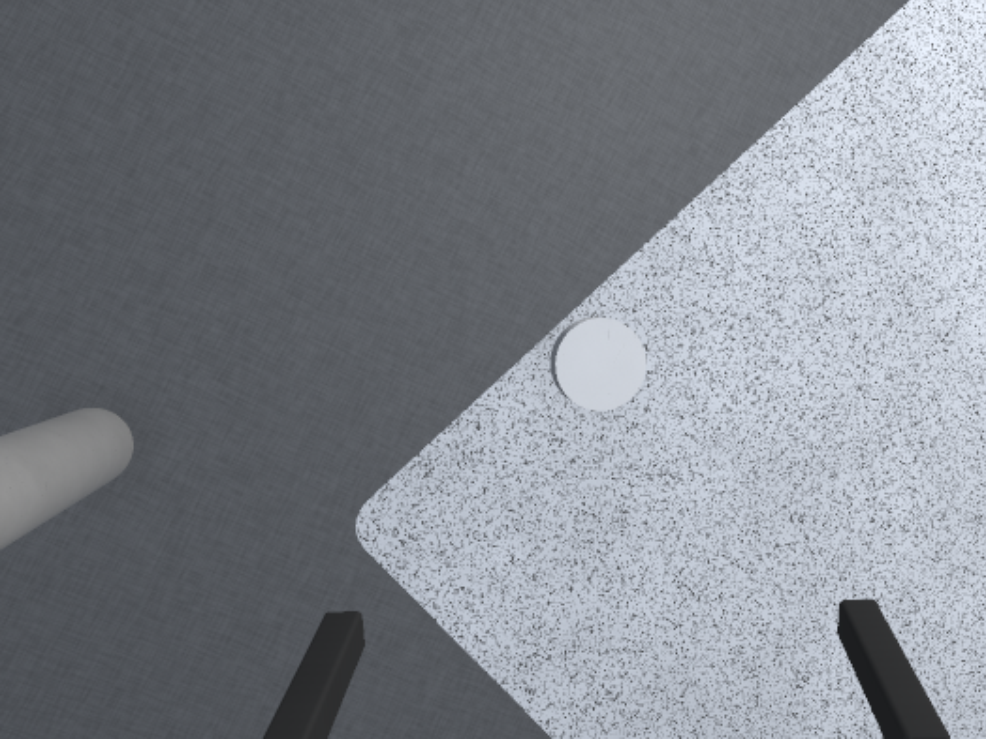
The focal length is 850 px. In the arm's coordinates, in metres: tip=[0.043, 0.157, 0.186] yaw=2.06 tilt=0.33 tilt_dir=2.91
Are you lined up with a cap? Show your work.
Cap: pixel (597, 363)
Where the gripper would land: (499, 456)
Gap right in the picture ≈ 0.041 m
Gap up in the picture ≈ 0.038 m
Picture right, in the arm's axes = (cos(yaw), sin(yaw)) = (cos(2.06), sin(2.06)) = (-0.470, 0.883)
Picture up, in the arm's axes = (-sin(yaw), cos(yaw)) = (-0.883, -0.470)
Move = gap right × picture right + gap up × picture up = 0.041 × (-0.470, 0.883) + 0.038 × (-0.883, -0.470) = (-0.053, 0.018) m
Goal = tip + move = (0.043, 0.157) + (-0.053, 0.018) = (-0.010, 0.175) m
Distance to move = √((-0.053)² + 0.018²) = 0.056 m
Lined up (within 0.02 m)? 0.056 ≥ 0.02, so no
